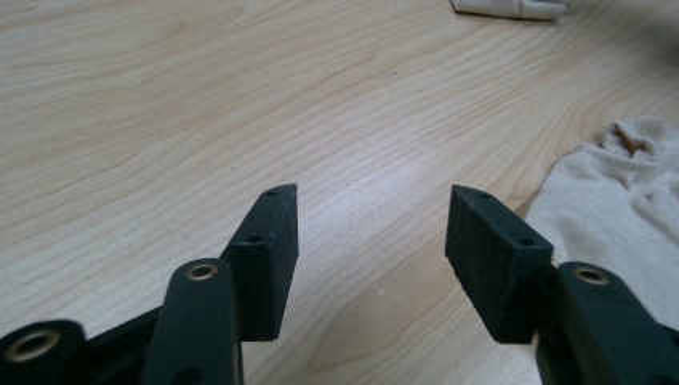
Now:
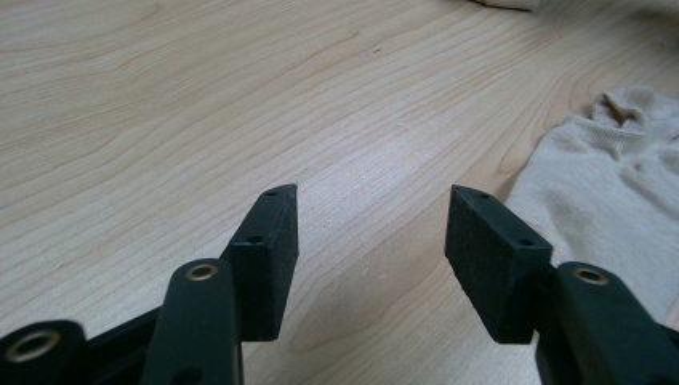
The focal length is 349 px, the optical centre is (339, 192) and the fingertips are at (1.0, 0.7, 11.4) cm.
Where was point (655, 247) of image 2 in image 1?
[667, 278]
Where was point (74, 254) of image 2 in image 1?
[99, 266]
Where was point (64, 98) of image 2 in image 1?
[91, 112]
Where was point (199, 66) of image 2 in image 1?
[221, 84]
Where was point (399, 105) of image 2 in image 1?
[415, 127]
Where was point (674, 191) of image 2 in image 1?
out of view
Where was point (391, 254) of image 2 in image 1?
[407, 276]
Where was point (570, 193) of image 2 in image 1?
[584, 221]
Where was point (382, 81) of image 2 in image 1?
[398, 103]
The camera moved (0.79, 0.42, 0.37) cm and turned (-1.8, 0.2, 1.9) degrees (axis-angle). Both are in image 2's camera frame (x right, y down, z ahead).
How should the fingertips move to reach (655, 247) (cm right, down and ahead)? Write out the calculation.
Match in image 1: (667, 278)
Lens distortion: small
With the camera's turn undone = (667, 278) rotated by (1.8, -0.2, -1.9) degrees = (665, 255)
Shift in x = 665 - 655 = 10 px
Pixels from centre = 665 - 339 = 326 px
Depth = (focal length * move right - pixels from centre * move ahead) / shift = (349 * 0.79 - 326 * 0.37) / 10 = (275.71 - 120.62) / 10 = 155.09 / 10 = 15.5 cm
Right of the camera ~ 14.2 cm
Down from the camera ~ 2.5 cm
From the fingertips = (right, down, depth) - fingertips = (14.2, 2.5, 15.5) - (1.0, 0.7, 11.4) = (13.2, 1.8, 4.1) cm
Would closing now pinch that exact spot? no
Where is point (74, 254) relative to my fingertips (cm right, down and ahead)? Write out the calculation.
Match in image 1: (99, 266)
Lens distortion: small
With the camera's turn undone = (99, 266) rotated by (1.8, -0.2, -1.9) degrees = (101, 263)
Shift in x = 101 - 74 = 27 px
Pixels from centre = 101 - 339 = -238 px
Depth = (focal length * move right - pixels from centre * move ahead) / shift = (349 * 0.79 - (-238) * 0.37) / 27 = (275.71 - (-88.06)) / 27 = 363.77 / 27 = 13.5 cm
Right of the camera = (x - centre x) * depth / focal length = (74 - 339) * 13.5 / 349 = -10.3 cm
Down from the camera = (y - centre y) * depth / focal length = (254 - 192) * 13.5 / 349 = 2.4 cm
From the fingertips = (right, down, depth) - fingertips = (-10.3, 2.4, 13.5) - (1.0, 0.7, 11.4) = (-11.3, 1.7, 2.1) cm
Would closing now pinch that exact spot? no
